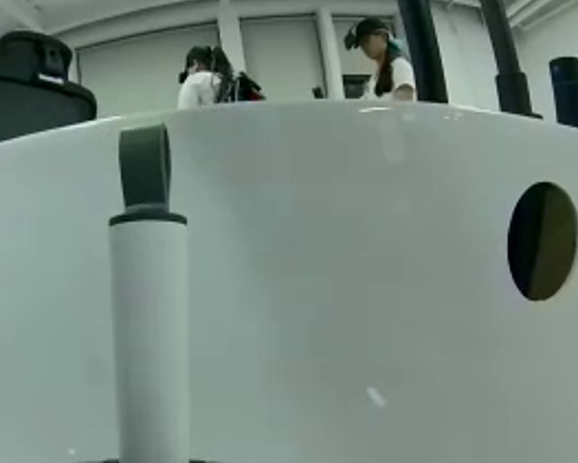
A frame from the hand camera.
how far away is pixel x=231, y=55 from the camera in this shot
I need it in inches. around 125.9 in
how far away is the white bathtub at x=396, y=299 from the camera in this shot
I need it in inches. around 10.5 in
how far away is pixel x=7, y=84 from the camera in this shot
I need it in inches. around 27.8 in
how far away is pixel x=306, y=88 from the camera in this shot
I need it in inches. around 135.2 in
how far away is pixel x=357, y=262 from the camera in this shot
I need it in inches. around 10.3 in
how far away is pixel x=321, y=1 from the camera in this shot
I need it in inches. around 132.4 in
